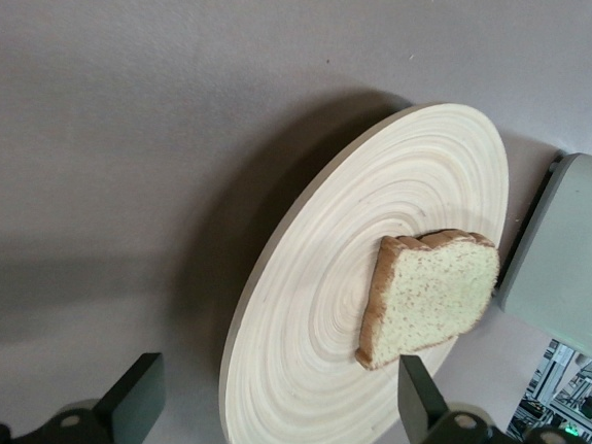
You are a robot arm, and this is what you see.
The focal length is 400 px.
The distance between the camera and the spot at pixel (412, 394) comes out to 13 cm.
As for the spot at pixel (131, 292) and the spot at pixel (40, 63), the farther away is the spot at pixel (131, 292).
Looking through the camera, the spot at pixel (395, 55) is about 25 cm away.
